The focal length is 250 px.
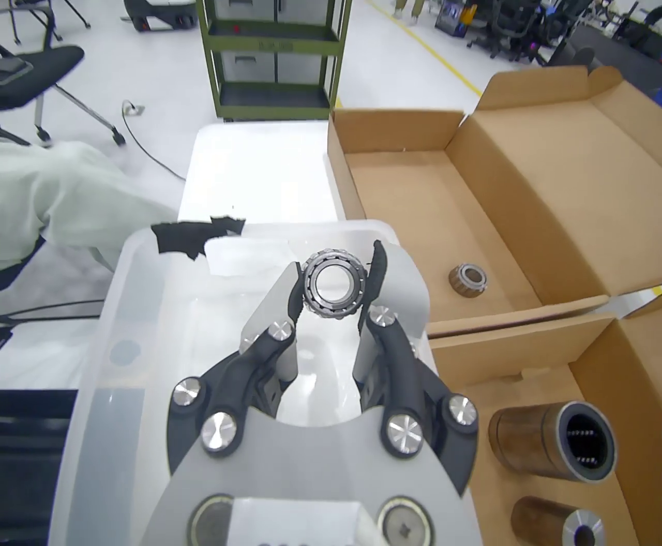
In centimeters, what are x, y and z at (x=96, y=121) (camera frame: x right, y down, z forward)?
(-128.3, -80.8, 132.2)

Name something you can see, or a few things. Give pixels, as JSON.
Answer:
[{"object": "bearing", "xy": [335, 282]}]

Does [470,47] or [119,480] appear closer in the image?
[119,480]

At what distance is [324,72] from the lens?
1.35 metres

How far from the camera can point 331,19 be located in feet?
3.76

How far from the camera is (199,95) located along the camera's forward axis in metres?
1.55

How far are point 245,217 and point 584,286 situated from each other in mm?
377

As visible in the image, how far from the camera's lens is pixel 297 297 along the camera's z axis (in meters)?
0.11

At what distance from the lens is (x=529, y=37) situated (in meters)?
2.61

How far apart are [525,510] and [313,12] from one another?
173.3 cm

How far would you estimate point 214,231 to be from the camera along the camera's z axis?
18.0 cm

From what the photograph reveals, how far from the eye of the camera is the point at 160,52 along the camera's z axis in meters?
1.88

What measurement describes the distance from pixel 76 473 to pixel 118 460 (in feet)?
0.33

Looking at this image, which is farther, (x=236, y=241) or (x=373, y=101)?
(x=373, y=101)

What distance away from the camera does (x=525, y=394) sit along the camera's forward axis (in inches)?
8.51

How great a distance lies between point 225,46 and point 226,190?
1.13 metres

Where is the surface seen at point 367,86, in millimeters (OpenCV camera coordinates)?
(332, -1322, 1795)

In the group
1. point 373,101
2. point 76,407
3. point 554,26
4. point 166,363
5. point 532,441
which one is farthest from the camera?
point 554,26
